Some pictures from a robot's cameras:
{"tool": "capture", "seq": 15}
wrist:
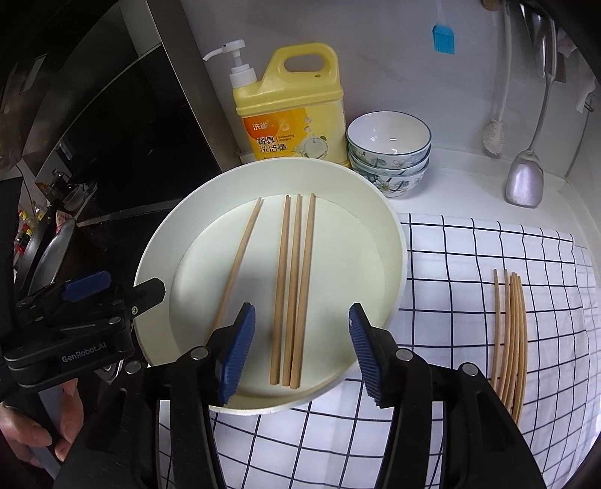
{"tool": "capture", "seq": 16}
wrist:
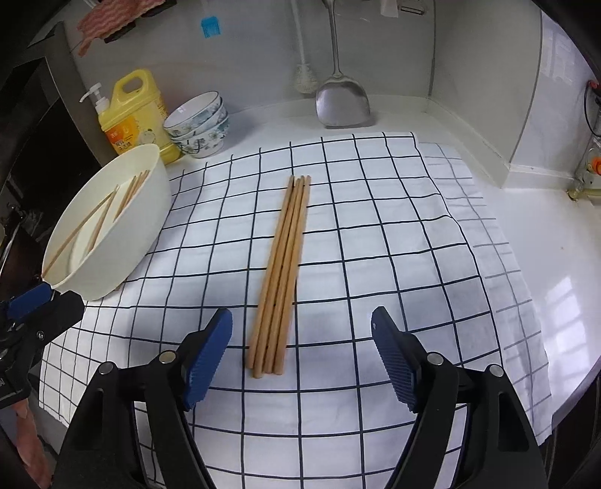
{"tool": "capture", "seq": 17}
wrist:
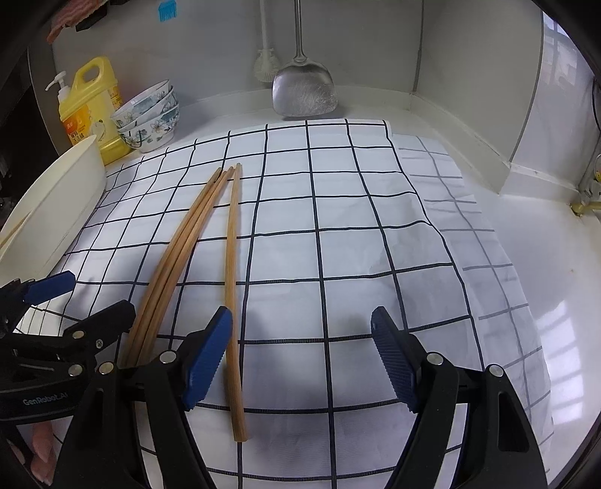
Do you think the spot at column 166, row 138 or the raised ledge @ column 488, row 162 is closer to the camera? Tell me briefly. Should be the raised ledge @ column 488, row 162.
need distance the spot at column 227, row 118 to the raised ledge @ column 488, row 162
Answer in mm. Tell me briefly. Best guess: 410mm.
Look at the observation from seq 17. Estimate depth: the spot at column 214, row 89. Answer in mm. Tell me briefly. Somewhere near 312mm.
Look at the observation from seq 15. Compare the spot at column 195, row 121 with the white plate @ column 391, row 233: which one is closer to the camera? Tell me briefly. The white plate @ column 391, row 233, I think.
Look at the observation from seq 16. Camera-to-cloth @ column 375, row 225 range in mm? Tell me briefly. That's 237mm.
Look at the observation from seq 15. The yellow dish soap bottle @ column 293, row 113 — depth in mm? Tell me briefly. Roughly 245mm from the viewpoint.
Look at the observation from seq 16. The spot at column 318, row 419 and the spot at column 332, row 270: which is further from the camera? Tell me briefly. The spot at column 332, row 270.
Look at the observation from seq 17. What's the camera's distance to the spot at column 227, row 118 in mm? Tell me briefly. Roughly 337mm from the viewpoint.
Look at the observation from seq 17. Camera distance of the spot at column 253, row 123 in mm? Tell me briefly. Looks like 311mm.
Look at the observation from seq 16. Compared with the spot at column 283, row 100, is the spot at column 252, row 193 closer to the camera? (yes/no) yes
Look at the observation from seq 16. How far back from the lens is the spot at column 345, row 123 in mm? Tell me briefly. About 352mm from the camera.
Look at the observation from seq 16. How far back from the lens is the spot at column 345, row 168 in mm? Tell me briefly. Looks like 293mm.
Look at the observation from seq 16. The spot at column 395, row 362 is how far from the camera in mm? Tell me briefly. Depth: 80mm.
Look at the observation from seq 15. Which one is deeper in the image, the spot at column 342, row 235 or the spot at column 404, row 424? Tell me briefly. The spot at column 342, row 235.
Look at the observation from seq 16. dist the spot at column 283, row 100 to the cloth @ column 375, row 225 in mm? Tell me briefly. 338mm or so.
